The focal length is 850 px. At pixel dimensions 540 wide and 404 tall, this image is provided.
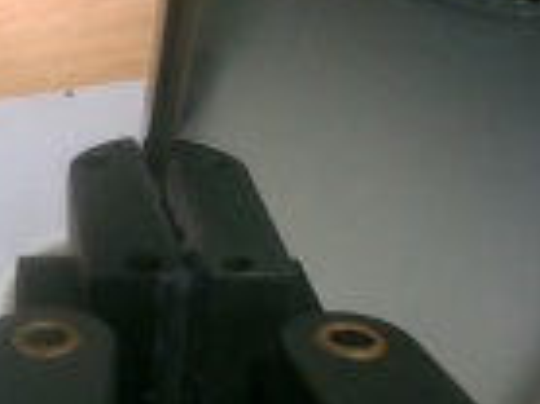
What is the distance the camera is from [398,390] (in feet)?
0.244

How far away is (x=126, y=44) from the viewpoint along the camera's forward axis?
35.4cm

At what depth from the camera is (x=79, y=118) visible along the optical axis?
0.998ft

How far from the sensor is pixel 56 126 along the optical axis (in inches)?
11.78

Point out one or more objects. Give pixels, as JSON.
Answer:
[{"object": "case", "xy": [514, 153]}]

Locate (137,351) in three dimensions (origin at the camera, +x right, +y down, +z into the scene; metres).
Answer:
(-0.014, 0.016, 0.086)

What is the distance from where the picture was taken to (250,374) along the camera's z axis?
8.7 centimetres

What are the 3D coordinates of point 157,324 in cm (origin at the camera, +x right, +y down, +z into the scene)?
(-1.2, 1.3, 8.6)

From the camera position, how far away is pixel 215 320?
0.279 ft

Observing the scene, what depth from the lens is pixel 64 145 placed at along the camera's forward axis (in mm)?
297

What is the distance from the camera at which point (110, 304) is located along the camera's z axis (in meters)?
0.085
